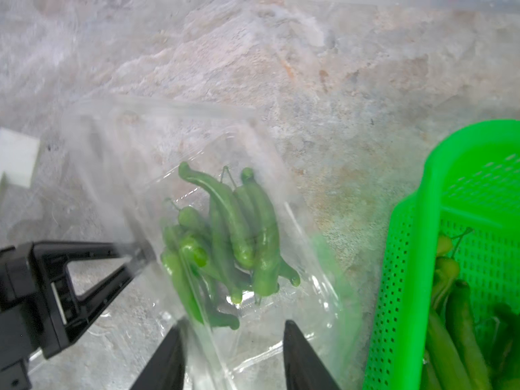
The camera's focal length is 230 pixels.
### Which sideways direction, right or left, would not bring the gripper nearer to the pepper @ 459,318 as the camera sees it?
left

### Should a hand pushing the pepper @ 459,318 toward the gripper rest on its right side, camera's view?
yes

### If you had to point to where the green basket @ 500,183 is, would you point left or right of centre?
right

